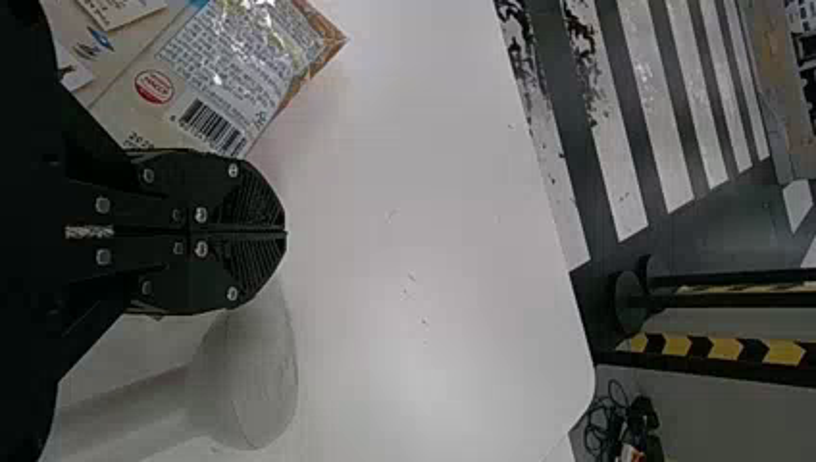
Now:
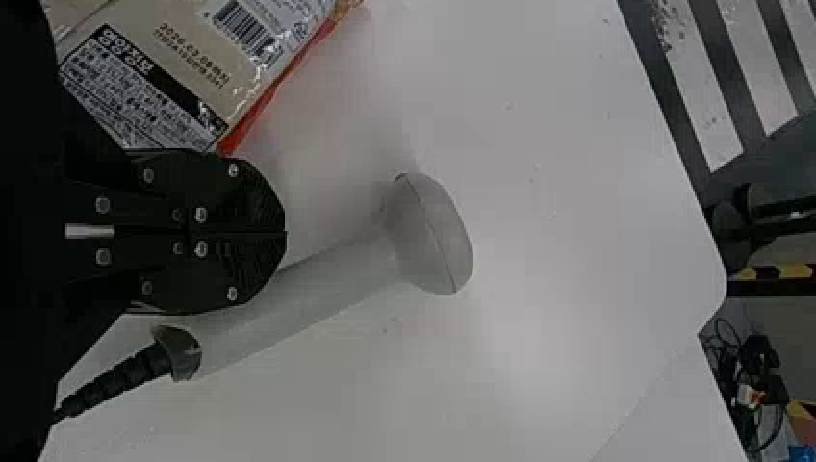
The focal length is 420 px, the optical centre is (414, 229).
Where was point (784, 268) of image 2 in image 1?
[669, 339]
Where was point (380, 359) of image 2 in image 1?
out of view
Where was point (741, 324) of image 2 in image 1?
[631, 386]
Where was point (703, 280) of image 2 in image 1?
[572, 385]
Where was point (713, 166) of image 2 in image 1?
[621, 236]
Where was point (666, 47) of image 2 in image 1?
[592, 122]
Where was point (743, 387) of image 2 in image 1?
[626, 447]
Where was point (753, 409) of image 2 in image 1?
out of view
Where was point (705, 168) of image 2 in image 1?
[613, 238]
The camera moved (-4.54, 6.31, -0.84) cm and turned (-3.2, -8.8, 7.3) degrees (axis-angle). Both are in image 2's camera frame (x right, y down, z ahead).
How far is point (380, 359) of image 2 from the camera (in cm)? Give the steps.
In image 1: out of view, so can't triangulate
Depth by eye ≈ 24.7 cm
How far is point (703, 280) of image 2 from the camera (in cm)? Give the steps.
In image 1: (572, 385)
Lens distortion: small
Without the rotation = (572, 385) rotated by (3.2, 8.8, -7.3) degrees = (666, 343)
Disparity in y = 343 - 280 = 63 px
Pixels from centre = 343 - 229 = 114 px
Depth = (focal length * move down - pixels from centre * move ahead) / disparity = (420 * 6.31 - 114 * (-0.84)) / 63 = (2650.2 - (-95.76)) / 63 = 2745.96 / 63 = 43.6 cm
